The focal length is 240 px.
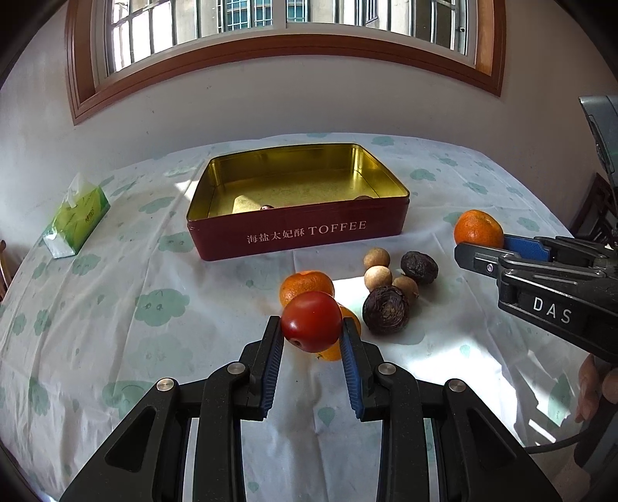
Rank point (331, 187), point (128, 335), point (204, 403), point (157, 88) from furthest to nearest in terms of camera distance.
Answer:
point (157, 88), point (331, 187), point (128, 335), point (204, 403)

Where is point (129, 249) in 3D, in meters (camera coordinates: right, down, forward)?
(-0.243, -0.016, 0.250)

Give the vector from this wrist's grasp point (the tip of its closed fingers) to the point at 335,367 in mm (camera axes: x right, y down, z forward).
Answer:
(18, 42, 30)

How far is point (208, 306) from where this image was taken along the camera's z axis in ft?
0.64

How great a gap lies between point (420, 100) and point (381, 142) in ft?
0.96

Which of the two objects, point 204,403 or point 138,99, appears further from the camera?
point 138,99

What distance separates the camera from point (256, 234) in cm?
22.3

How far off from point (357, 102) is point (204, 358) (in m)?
0.71

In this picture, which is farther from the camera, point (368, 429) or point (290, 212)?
point (290, 212)

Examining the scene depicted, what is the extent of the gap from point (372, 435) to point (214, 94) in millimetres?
773

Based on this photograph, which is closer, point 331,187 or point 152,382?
point 152,382

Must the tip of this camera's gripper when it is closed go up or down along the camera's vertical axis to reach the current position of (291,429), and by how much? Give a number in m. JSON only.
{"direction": "down", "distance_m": 0.076}

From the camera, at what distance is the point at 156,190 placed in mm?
360

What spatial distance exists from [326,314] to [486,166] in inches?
25.85

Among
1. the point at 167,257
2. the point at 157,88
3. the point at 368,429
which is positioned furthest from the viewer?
the point at 157,88

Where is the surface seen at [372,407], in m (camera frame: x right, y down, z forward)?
(0.020, 0.047, 0.063)

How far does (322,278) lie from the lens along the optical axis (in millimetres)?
178

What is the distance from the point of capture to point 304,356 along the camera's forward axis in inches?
6.52

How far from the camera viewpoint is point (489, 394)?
5.09 inches

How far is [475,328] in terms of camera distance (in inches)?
6.87

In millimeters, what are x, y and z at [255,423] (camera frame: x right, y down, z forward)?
(-38, 109, 129)

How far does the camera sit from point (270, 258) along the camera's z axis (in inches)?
9.31

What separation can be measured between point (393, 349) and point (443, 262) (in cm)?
12.3

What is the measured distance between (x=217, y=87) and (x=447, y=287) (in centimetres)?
71.3

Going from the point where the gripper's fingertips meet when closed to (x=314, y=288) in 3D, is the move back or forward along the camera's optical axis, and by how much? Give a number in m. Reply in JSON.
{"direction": "forward", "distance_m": 0.041}

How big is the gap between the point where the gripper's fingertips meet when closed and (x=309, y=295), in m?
0.02

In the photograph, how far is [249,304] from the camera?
19.8 cm
